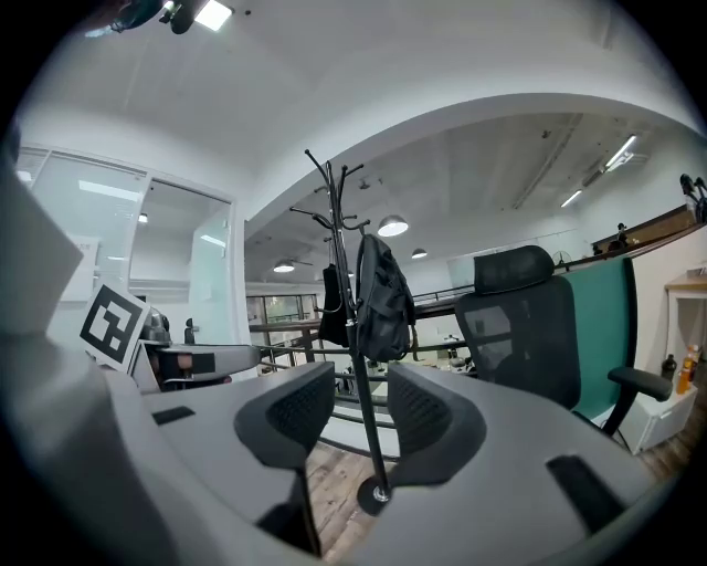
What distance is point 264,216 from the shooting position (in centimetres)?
160.1

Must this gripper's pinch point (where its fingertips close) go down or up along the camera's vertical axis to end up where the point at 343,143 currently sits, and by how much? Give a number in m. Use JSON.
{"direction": "up", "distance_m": 1.098}

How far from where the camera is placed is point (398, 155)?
98.38 inches

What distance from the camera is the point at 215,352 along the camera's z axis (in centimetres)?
12.2

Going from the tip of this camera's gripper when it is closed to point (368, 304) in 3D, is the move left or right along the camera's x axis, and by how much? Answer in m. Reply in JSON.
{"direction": "right", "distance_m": 0.035}

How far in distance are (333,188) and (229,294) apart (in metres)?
1.40

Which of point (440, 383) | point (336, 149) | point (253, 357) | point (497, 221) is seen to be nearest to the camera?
point (440, 383)

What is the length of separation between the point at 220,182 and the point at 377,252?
1.98 metres

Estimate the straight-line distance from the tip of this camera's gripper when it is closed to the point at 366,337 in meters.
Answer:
0.39

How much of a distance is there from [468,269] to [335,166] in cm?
583.5

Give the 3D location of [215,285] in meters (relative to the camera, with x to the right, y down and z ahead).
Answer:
(-1.474, 0.052, 1.418)

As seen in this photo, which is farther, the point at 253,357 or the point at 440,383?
the point at 253,357

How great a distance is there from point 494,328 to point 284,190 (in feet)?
5.74

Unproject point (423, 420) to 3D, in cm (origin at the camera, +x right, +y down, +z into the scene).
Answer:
(3.3, 7.1, 6.7)

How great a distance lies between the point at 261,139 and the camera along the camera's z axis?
4.623 ft

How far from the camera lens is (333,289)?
659 millimetres

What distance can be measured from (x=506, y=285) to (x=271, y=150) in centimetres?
248.7

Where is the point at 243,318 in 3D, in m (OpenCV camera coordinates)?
(-1.108, 0.368, 1.403)

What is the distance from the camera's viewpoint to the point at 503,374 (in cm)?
41.3

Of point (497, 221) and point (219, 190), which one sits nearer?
point (219, 190)

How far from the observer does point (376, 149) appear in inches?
41.32

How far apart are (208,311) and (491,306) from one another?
91.05 inches

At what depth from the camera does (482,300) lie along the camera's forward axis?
540 mm

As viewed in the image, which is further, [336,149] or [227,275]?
[227,275]

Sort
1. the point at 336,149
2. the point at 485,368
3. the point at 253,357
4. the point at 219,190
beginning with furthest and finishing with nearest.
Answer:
the point at 219,190 > the point at 336,149 > the point at 485,368 > the point at 253,357

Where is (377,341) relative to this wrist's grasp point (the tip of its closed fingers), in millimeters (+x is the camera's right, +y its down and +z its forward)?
(60, 119, 351)

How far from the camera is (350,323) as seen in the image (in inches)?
23.69
